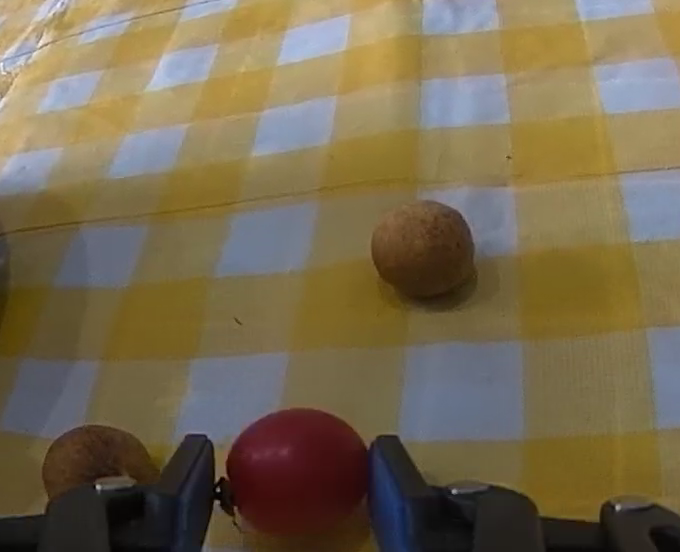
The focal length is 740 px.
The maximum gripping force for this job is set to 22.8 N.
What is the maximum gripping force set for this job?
The maximum gripping force is set to 22.8 N.
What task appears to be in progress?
The gripper appears to be picking up or placing a rounded item on the table.
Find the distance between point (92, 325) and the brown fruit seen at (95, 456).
around 6.9 cm
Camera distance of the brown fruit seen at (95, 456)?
around 17.7 cm
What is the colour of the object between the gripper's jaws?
The object between the gripper's jaws is red.
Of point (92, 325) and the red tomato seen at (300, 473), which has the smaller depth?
the red tomato seen at (300, 473)
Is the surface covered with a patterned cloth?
Yes, the surface is covered with a patterned cloth.
